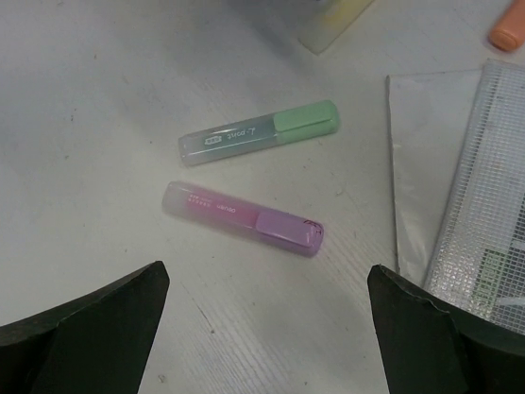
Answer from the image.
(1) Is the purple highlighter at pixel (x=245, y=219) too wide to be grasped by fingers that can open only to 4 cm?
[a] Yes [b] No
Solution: [b]
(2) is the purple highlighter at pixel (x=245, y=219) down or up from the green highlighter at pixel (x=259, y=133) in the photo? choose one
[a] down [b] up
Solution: [a]
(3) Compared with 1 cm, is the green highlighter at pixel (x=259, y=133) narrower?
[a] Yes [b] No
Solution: [b]
